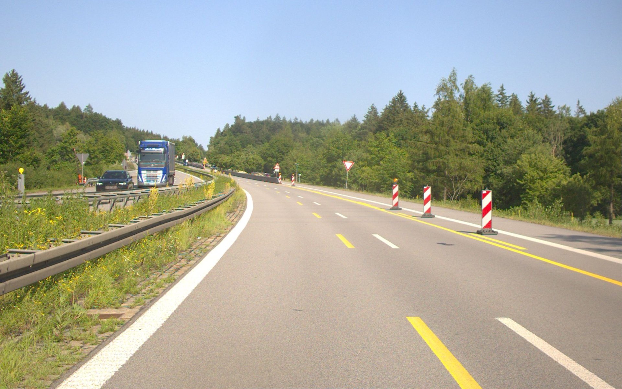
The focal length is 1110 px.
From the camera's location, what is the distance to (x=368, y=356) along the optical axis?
9.70m

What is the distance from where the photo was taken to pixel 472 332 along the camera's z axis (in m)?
11.2

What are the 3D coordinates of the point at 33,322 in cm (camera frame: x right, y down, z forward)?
(-255, 121, 1027)

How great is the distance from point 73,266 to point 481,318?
4535 mm

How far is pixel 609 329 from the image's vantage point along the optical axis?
11390 mm

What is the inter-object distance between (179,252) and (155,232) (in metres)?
1.86

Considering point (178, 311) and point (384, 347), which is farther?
point (178, 311)

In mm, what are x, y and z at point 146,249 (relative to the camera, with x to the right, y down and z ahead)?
(-2611, 935, 17857)

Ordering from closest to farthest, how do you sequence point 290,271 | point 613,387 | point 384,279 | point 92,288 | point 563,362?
point 613,387 < point 563,362 < point 92,288 < point 384,279 < point 290,271

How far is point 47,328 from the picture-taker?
10.5m

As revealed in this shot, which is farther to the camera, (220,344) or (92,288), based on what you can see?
(92,288)

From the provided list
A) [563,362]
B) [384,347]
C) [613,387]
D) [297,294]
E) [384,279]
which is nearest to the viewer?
[613,387]

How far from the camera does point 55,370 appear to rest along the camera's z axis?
348 inches

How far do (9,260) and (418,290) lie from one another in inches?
243

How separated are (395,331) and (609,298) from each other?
14.1 feet

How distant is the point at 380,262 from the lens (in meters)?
20.2

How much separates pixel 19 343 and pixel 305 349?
99.1 inches

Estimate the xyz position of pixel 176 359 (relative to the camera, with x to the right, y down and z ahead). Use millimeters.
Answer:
(-1134, 1435, 9470)

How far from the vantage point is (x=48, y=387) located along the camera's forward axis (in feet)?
27.2

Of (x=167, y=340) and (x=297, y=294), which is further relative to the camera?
(x=297, y=294)

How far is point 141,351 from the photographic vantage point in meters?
9.96

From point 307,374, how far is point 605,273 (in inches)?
413

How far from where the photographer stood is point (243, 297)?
1447 cm
